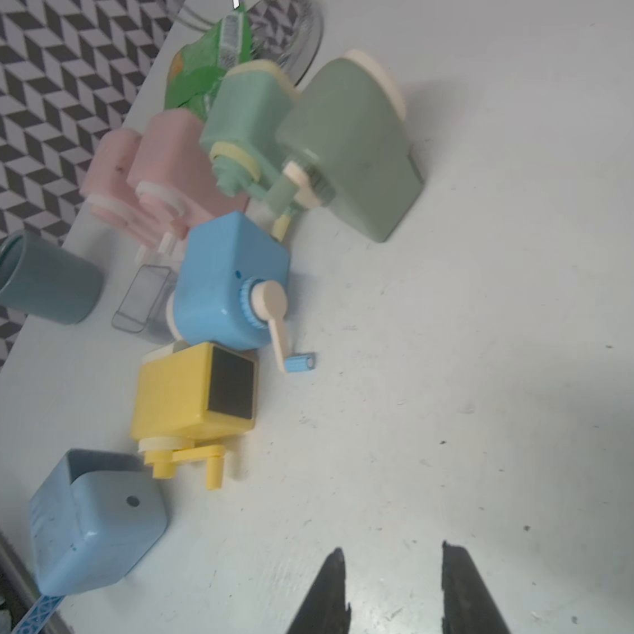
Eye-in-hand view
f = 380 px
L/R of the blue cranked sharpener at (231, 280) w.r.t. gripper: left
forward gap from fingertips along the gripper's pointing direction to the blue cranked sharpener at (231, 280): 17.7 cm
